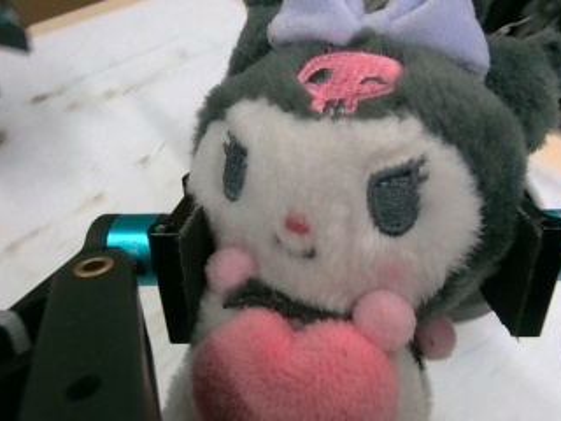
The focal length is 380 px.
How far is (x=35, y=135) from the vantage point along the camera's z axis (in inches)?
15.11

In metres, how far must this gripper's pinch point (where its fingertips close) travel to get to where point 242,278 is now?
0.041

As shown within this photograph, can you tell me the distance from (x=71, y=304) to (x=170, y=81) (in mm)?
404

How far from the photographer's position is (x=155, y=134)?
37.2 centimetres

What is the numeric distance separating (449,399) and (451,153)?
194 mm

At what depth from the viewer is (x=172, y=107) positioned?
0.396 metres

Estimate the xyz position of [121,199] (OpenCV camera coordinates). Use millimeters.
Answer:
(-129, -9, 324)

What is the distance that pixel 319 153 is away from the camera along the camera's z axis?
70 mm

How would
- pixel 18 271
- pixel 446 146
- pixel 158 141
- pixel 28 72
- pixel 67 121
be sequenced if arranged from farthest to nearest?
pixel 28 72
pixel 67 121
pixel 158 141
pixel 18 271
pixel 446 146

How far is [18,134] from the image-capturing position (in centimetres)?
38.8

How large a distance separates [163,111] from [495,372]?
36.0 cm

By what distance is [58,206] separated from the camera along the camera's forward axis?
32.4 cm

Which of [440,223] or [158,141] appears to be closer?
[440,223]

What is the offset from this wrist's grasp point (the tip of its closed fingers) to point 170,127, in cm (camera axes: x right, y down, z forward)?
(-12.3, -8.7, 26.6)

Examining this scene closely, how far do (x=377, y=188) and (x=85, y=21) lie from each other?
0.596 meters

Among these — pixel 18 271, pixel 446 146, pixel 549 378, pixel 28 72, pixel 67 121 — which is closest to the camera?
pixel 446 146

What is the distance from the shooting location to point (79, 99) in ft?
1.371

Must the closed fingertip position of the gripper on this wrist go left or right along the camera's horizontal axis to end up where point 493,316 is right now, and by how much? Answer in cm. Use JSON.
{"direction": "right", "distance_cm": 11.9}

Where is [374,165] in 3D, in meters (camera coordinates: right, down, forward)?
(0.017, -0.008, 0.068)

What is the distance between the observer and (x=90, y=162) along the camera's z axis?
35.4 centimetres

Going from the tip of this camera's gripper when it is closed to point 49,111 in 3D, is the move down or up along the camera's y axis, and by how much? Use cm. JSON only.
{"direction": "up", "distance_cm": 10.8}

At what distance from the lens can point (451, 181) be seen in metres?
0.068

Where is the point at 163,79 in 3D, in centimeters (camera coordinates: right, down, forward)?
(-12.7, -14.4, 42.9)

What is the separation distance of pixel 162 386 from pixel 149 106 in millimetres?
280

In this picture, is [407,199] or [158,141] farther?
[158,141]
